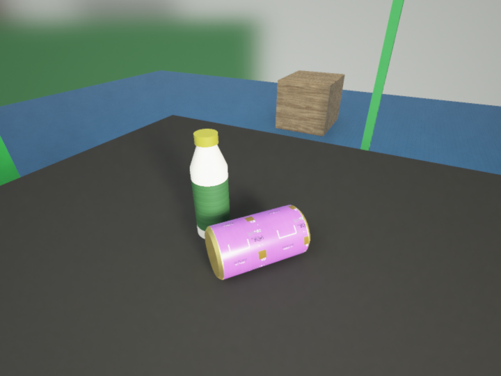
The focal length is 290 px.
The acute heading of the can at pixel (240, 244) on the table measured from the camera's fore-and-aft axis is 67°.
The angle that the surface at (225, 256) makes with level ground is 58°.
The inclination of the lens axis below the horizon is 32°.
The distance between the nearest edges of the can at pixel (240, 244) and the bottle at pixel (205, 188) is 2.4 cm.
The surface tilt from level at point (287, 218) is 18°.
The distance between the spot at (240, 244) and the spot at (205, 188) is 9.0 cm.
